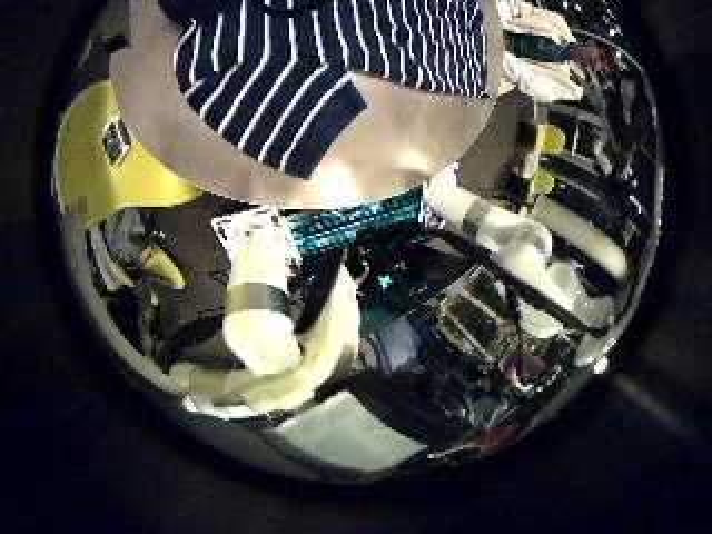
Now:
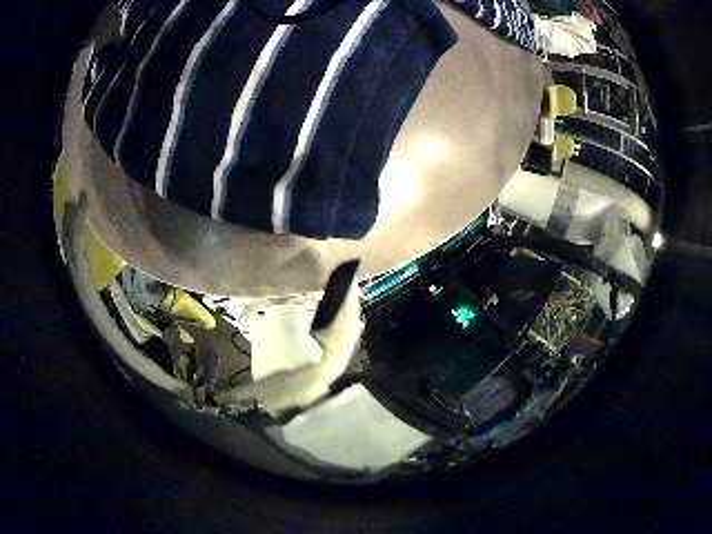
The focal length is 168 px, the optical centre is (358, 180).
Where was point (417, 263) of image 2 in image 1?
[355, 229]
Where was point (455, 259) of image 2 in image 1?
[386, 237]
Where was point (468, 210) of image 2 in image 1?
[377, 191]
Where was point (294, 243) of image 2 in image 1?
[283, 179]
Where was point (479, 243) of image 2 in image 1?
[410, 233]
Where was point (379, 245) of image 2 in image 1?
[319, 191]
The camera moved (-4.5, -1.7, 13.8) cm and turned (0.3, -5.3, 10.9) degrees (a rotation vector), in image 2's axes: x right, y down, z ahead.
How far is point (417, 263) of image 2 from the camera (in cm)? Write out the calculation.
Same point in image 1: (355, 229)
Lens distortion: too large to triangulate
Depth ~ 23.7 cm
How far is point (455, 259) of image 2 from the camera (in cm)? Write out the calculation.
Same point in image 1: (386, 237)
Lens distortion: too large to triangulate
Depth ~ 27.0 cm
